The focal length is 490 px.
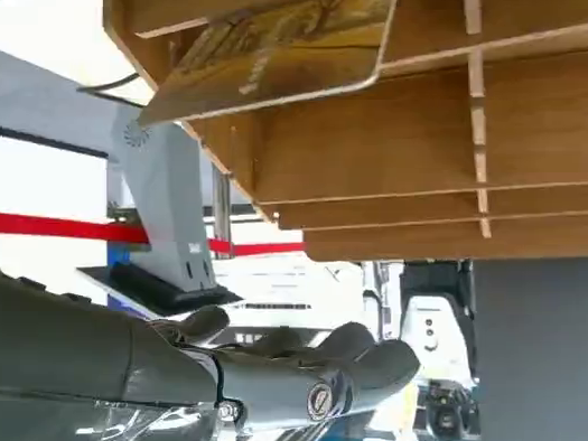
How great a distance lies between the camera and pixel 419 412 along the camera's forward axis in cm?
223.5

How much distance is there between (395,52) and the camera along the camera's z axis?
0.138 meters

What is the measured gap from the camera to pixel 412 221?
0.230 metres

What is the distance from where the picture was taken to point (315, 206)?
251 mm

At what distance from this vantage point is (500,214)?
8.42 inches

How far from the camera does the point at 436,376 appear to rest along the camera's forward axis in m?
2.036

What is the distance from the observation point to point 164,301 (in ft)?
4.226

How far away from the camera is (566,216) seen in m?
0.227
